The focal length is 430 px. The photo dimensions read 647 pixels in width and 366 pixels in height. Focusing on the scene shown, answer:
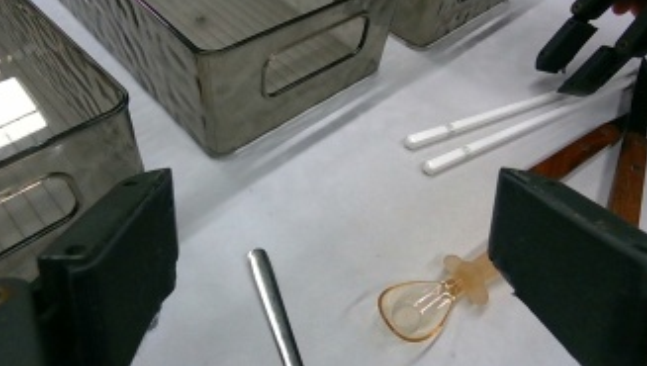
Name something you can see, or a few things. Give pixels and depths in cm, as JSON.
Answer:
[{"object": "amber plastic spoon", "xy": [420, 307], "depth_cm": 21.1}]

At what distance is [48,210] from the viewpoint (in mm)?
214

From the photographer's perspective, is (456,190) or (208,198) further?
(456,190)

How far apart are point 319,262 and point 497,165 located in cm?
13.6

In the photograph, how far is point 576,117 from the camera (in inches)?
12.40

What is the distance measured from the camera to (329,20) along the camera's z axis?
0.23m

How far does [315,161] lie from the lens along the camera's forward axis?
0.26 m

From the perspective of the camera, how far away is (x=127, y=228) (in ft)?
0.24

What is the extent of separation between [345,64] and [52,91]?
0.626 ft

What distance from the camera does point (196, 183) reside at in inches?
9.43

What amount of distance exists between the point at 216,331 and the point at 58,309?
13.8 cm

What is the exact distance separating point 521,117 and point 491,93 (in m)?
0.03

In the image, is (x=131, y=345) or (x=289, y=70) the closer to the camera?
(x=131, y=345)

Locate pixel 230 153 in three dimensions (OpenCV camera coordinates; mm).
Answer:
(-56, -18, 254)

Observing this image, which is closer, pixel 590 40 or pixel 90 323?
pixel 90 323

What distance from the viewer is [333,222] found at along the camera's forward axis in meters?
0.23

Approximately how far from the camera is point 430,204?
25.1 centimetres

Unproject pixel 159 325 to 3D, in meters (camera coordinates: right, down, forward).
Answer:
(-0.073, 0.063, 0.190)
